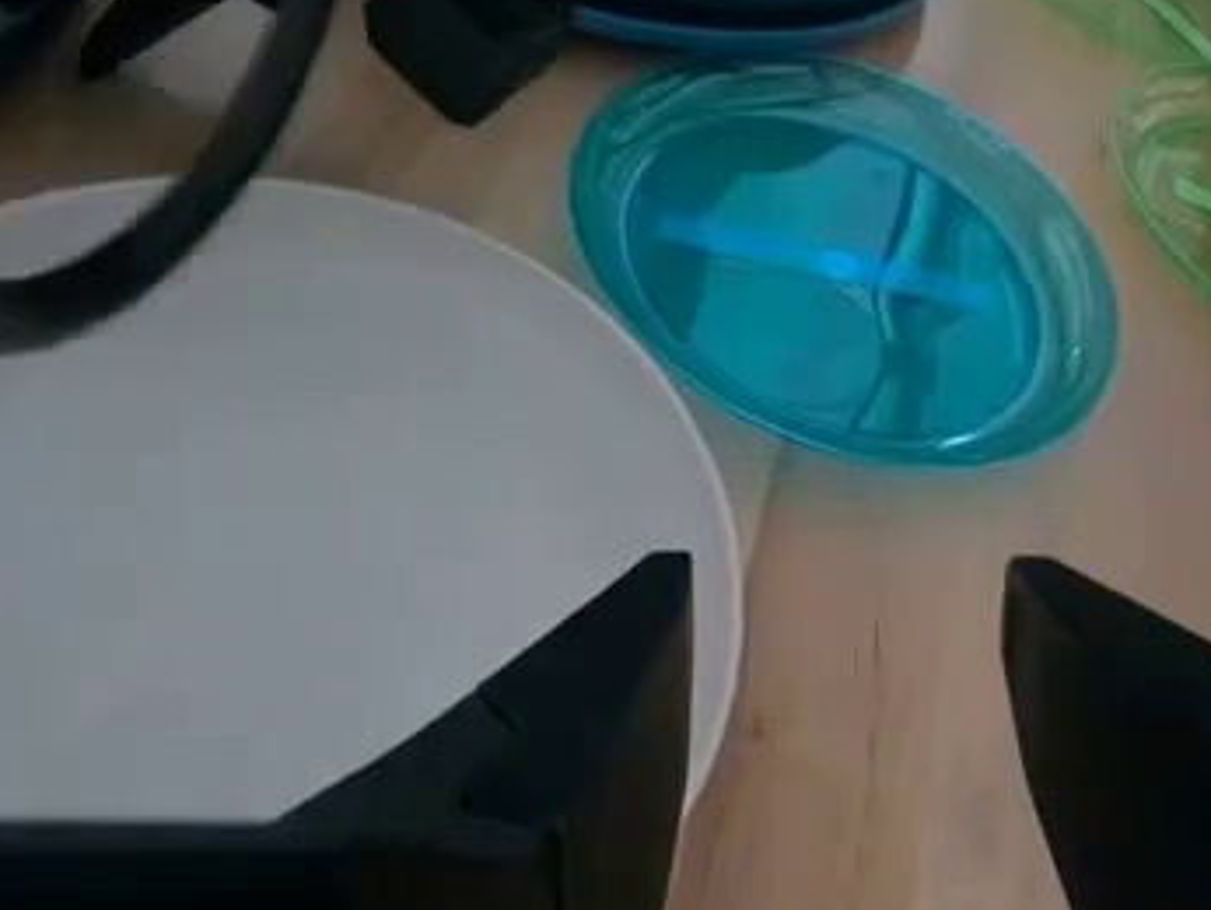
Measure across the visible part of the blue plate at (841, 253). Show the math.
Real size ≈ 16.1 cm
Opposite edges: (590, 130), (1103, 387)
Apparent size = sqrt((1103 - 590)^2 + (387 - 130)^2) = 574 px
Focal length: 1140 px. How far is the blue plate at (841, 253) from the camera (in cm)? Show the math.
Distance = focal length * real size / apparent size = 1140 * 16.1 / 574 = 32.0 cm
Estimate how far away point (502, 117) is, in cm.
31.6
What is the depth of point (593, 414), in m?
0.248
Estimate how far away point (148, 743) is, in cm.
18.7
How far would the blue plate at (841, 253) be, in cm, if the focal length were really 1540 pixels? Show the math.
Distance = focal length * real size / apparent size = 1540 * 16.1 / 574 = 43.2 cm
